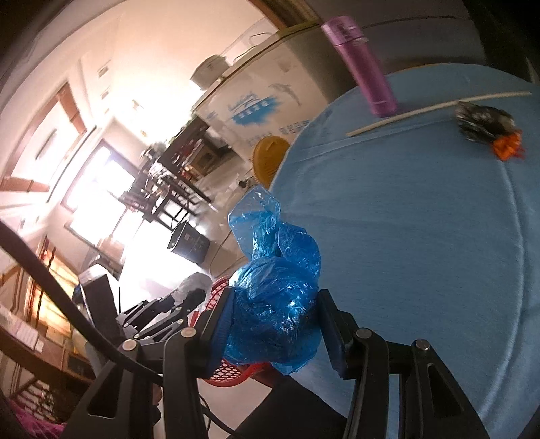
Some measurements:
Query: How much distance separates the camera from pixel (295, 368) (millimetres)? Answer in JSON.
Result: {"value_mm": 104}
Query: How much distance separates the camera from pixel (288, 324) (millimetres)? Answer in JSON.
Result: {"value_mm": 99}
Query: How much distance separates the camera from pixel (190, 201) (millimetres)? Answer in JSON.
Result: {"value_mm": 2579}
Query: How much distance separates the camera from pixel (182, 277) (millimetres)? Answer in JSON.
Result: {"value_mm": 1862}
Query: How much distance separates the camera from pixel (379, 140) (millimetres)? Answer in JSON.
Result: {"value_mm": 295}
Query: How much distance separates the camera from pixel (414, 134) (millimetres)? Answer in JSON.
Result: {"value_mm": 251}
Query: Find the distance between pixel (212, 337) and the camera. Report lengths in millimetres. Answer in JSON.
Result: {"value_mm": 77}
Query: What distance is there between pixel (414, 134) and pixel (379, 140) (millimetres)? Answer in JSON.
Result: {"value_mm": 65}
